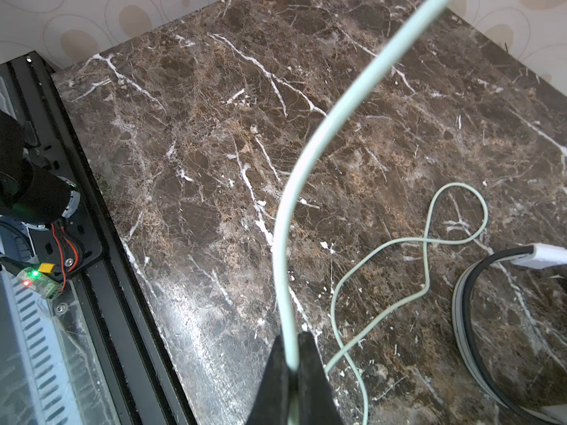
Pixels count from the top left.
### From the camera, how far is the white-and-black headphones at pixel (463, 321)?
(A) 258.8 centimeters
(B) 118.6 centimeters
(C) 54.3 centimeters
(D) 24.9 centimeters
D

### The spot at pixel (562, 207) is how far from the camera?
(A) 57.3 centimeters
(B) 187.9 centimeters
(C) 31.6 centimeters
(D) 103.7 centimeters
C

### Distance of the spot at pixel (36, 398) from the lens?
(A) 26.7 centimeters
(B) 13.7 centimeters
A

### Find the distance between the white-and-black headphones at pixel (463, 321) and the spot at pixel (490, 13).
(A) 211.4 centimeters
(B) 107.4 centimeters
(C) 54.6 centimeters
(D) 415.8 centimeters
C

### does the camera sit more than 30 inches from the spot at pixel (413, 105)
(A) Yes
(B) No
B

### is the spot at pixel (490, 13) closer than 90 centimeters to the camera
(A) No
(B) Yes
B

